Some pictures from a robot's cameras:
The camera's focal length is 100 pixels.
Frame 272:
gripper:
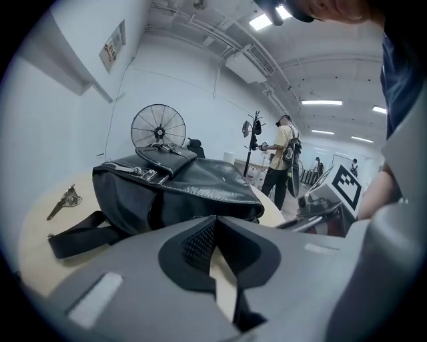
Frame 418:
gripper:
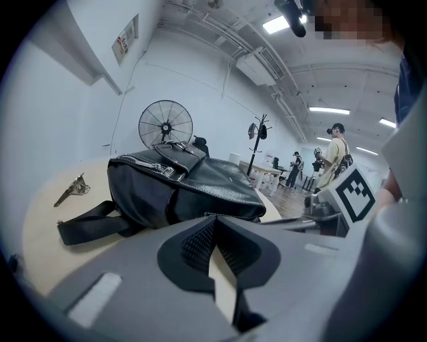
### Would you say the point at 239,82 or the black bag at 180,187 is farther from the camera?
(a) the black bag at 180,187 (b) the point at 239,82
(b)

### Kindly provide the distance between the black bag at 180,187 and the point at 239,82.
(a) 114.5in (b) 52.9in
(a)

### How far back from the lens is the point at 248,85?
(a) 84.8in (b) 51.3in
(a)

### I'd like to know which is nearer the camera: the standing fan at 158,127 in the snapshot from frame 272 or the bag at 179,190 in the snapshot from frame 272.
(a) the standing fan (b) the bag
(b)

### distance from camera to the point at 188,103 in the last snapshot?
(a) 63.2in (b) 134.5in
(a)

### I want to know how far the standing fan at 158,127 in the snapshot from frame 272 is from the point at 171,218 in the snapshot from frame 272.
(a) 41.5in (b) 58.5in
(b)

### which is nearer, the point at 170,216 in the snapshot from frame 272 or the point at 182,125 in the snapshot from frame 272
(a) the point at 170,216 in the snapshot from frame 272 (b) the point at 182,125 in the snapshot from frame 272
(a)

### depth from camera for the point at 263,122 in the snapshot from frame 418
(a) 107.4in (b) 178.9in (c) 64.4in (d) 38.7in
(c)

